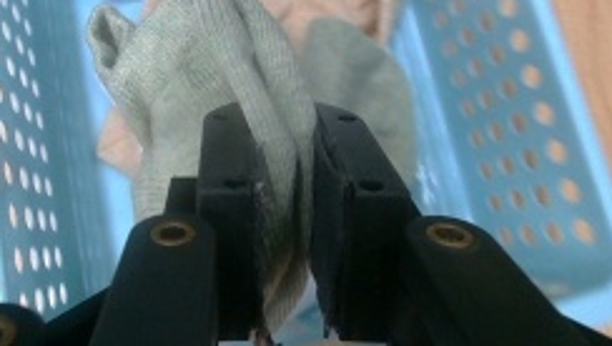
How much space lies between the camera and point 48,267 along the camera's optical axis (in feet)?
0.669

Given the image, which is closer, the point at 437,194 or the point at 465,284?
the point at 465,284

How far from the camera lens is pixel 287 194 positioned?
0.095 meters

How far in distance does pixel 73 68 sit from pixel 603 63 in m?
0.277

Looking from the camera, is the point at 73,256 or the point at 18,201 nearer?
the point at 18,201

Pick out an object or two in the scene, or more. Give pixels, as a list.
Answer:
- green sock (226,61)

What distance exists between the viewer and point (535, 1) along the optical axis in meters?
0.212

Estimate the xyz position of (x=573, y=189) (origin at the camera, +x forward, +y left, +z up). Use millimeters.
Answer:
(217, -96, -5)

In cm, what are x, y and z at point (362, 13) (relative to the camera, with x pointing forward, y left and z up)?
(27.3, -2.7, 8.0)

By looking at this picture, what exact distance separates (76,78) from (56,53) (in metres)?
0.016

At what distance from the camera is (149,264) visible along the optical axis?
0.065 m

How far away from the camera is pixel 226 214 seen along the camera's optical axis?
7.7cm

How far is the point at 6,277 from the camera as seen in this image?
0.162 metres

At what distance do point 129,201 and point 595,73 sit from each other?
0.251 metres

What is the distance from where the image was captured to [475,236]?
76 mm

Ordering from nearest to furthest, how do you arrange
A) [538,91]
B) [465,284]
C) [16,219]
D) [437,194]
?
[465,284], [16,219], [538,91], [437,194]

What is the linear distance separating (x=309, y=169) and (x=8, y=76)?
0.150 metres

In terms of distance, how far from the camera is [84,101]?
0.249 meters
